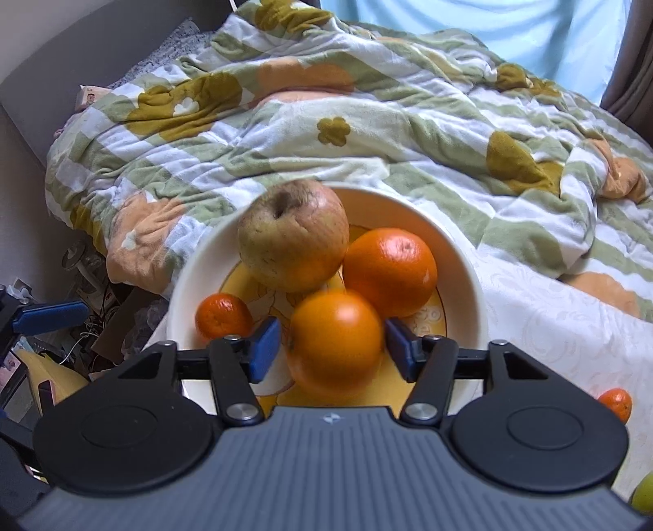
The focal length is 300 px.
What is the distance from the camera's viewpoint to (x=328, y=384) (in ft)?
0.37

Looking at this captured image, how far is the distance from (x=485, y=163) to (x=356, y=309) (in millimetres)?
490

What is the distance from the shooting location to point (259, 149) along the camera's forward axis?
0.55 metres

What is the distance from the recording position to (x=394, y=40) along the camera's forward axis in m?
0.63

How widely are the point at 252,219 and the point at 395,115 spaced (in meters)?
0.46

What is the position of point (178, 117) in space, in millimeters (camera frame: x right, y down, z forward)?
(-379, -337, 643)

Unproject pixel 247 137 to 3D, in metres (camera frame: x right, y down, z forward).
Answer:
(-0.167, -0.232, 0.576)

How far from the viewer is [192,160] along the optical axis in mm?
589

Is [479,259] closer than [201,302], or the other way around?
[201,302]

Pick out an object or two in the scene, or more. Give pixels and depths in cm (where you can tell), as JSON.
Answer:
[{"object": "large orange", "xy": [335, 339], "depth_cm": 11.4}, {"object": "bowl", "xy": [469, 269], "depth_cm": 17.3}, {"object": "small mandarin", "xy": [616, 404]}, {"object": "green fruit", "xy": [643, 496]}]

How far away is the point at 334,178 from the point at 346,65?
0.31m

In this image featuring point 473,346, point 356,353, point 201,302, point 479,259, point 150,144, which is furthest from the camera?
point 150,144

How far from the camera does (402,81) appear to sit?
0.62m

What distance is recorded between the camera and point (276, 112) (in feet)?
1.90

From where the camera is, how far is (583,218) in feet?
1.17

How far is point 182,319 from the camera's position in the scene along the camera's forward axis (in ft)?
0.58

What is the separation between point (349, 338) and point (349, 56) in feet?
2.21

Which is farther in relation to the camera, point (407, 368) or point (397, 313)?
point (397, 313)
